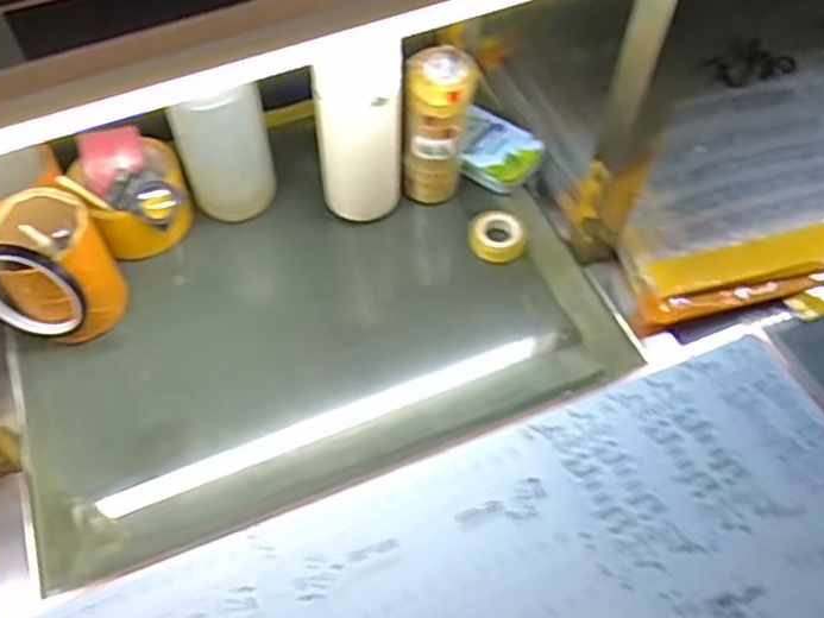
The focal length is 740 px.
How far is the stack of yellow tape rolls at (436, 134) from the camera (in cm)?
62.8
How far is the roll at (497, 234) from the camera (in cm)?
64.0
